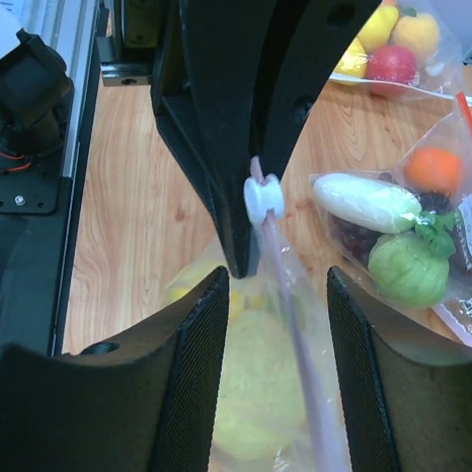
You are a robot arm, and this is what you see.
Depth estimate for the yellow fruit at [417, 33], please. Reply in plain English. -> The yellow fruit at [417, 33] lies at roughly 62 centimetres from the camera.
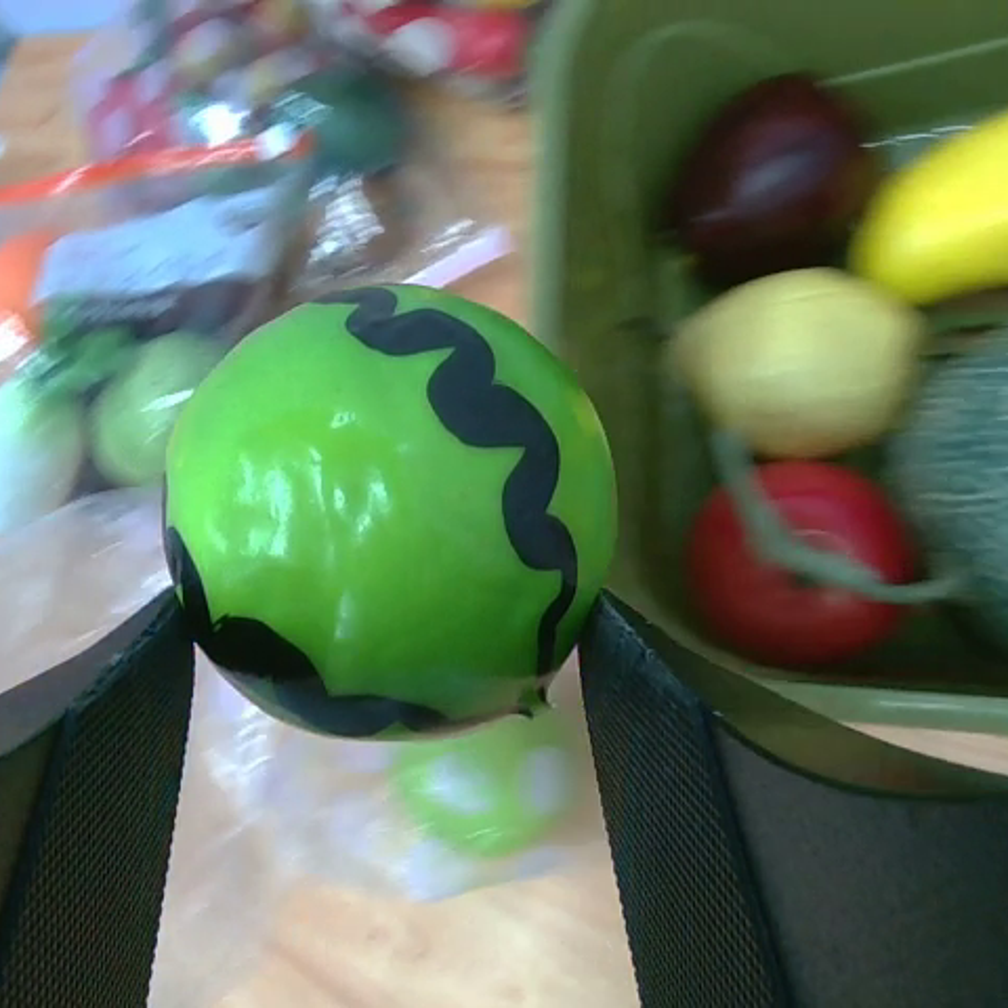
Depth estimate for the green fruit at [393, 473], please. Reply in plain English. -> The green fruit at [393, 473] lies at roughly 11 centimetres from the camera.
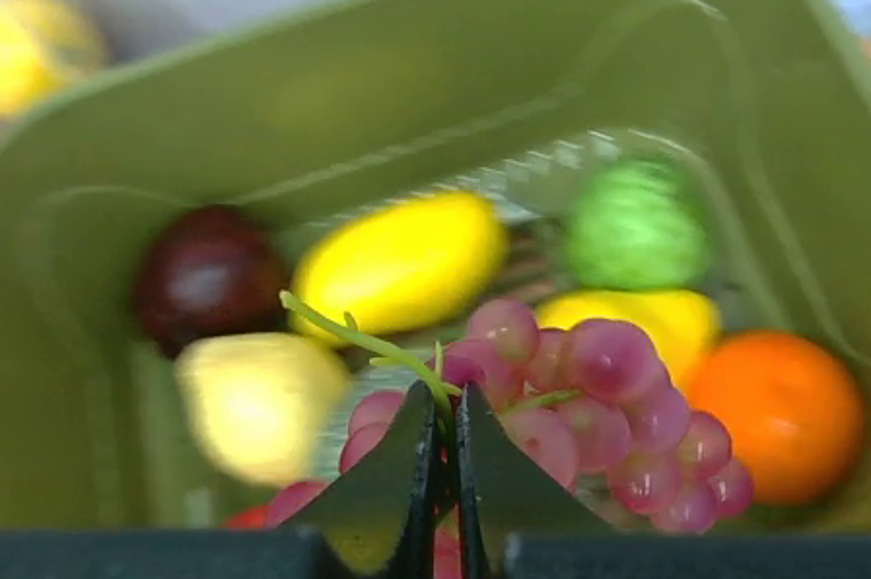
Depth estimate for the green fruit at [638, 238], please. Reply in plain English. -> The green fruit at [638, 238] lies at roughly 35 centimetres from the camera.
